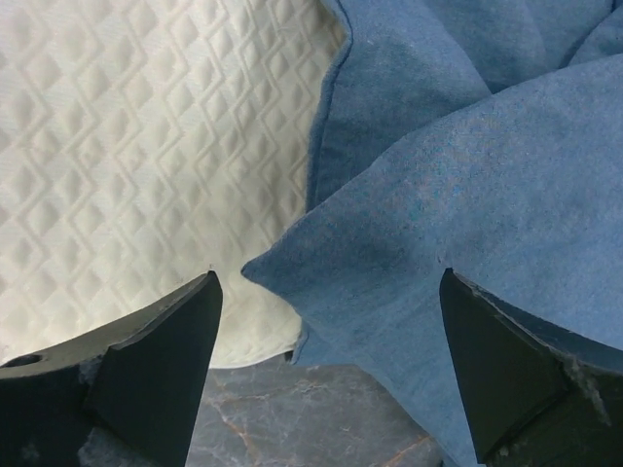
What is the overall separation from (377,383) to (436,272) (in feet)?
0.59

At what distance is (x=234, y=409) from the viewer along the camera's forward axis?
28.3 centimetres

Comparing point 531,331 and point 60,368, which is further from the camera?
point 531,331

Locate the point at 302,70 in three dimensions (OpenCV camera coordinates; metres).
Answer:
(-0.004, -0.078, 0.202)

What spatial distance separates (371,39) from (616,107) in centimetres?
13.0

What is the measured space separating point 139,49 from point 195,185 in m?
0.06

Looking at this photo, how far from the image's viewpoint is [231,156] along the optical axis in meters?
0.19

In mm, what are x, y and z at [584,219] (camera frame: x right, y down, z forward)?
(136, -7, 200)

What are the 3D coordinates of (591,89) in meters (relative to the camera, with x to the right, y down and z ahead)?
(0.126, -0.065, 0.182)

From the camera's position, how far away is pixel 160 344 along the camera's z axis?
3.95 inches

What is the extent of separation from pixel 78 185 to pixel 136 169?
0.02 meters

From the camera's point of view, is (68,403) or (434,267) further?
(434,267)

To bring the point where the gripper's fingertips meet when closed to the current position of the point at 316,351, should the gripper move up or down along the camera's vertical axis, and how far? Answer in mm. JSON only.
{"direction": "down", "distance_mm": 44}

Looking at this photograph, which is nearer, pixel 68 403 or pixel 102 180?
pixel 68 403

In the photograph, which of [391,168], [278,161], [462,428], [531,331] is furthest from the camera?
[462,428]

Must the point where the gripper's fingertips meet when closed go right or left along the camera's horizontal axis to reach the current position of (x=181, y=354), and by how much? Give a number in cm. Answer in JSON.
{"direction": "left", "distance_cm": 4.1}

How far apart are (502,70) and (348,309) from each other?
143 mm

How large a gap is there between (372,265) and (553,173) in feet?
0.33

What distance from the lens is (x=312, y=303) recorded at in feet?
0.53

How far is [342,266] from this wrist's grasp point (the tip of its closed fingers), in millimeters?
7

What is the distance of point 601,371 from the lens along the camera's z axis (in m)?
0.06

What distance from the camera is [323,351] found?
0.22 meters

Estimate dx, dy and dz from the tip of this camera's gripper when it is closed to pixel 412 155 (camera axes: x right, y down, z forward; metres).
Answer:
(0.031, -0.047, 0.006)

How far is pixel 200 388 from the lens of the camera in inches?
5.10

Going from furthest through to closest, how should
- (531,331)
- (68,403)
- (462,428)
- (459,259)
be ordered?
(462,428), (459,259), (531,331), (68,403)

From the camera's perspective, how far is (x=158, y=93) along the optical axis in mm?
168

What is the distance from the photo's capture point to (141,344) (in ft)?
0.30
